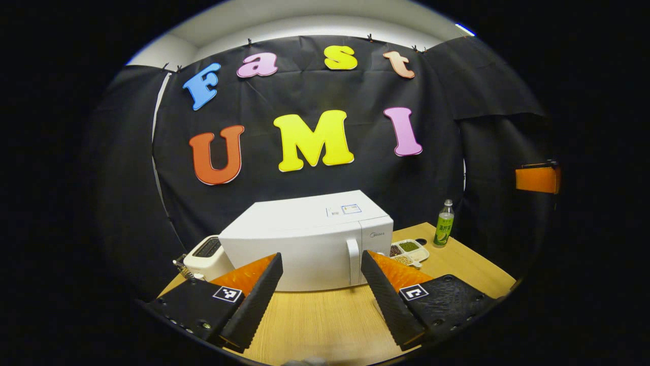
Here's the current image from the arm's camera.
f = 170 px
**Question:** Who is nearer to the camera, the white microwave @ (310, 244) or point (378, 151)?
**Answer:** The white microwave @ (310, 244)

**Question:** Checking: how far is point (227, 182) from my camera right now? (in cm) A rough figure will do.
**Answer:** 64cm

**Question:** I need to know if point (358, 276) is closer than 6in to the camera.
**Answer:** No

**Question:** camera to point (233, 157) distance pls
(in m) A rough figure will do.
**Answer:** 0.63m

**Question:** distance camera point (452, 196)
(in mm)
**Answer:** 709mm

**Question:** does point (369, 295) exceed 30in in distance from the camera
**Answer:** No

